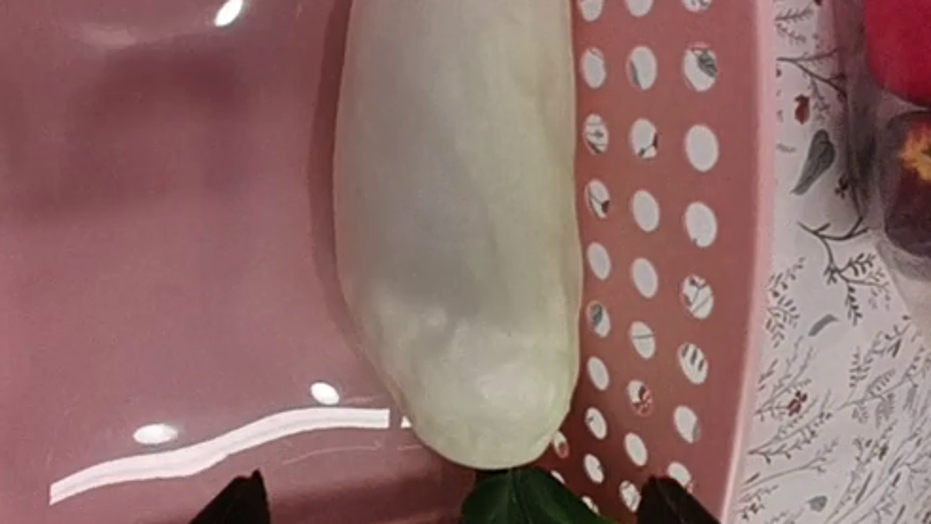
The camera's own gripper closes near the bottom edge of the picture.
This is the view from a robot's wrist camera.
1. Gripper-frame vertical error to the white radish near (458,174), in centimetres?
4 up
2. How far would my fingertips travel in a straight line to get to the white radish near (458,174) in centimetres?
6
